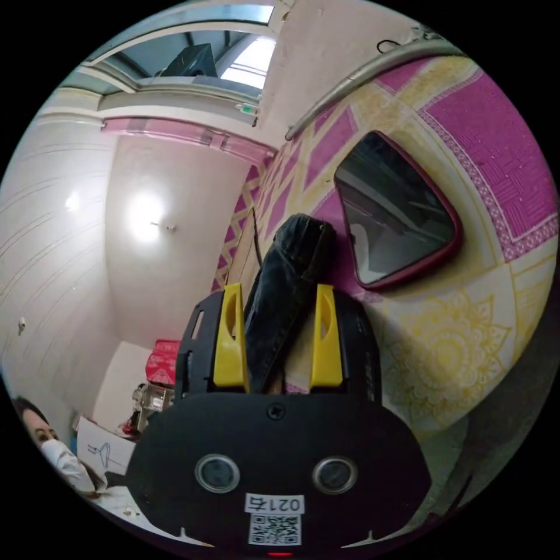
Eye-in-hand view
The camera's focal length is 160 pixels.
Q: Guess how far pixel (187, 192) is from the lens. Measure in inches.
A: approximately 79.5 inches
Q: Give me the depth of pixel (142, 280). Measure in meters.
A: approximately 2.542 meters
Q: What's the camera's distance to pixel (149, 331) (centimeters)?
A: approximately 313.4 centimeters
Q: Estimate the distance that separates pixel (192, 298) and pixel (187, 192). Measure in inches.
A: approximately 78.7 inches
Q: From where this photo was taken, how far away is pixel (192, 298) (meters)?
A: approximately 3.030 meters
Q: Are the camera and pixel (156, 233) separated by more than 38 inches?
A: yes
